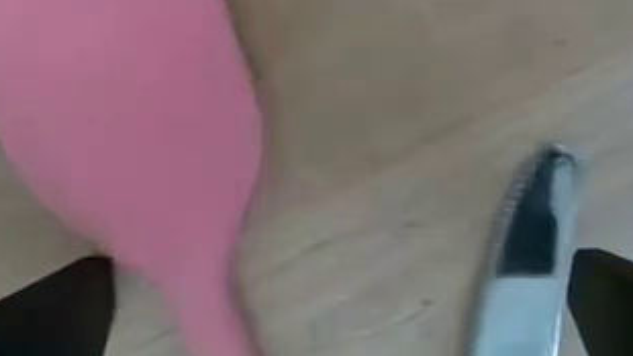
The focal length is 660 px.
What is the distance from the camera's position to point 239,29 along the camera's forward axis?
9.6 centimetres

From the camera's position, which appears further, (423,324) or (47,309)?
(423,324)

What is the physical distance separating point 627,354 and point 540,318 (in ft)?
0.08

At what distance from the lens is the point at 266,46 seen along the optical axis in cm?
9.7

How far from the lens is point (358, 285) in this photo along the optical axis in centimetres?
11.2

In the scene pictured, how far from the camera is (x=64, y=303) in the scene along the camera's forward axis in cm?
8.7

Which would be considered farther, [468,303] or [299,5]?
[468,303]

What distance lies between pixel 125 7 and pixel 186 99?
0.051ft

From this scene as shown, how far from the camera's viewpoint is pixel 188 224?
103 mm

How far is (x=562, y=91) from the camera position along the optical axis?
0.11 m

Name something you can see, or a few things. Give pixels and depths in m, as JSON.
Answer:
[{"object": "metal knife blade", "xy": [511, 338], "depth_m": 0.120}, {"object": "pink spatula", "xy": [115, 93], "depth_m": 0.094}]

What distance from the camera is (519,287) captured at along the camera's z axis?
0.12 m

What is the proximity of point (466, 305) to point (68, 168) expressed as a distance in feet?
0.23

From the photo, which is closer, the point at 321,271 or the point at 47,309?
the point at 47,309

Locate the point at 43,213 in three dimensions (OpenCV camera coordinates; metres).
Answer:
(-0.042, 0.005, 0.099)

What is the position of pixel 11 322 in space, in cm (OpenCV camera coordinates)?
(-3.7, 1.7, 7.8)

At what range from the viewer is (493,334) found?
0.392 ft

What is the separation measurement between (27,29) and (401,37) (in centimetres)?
5.4
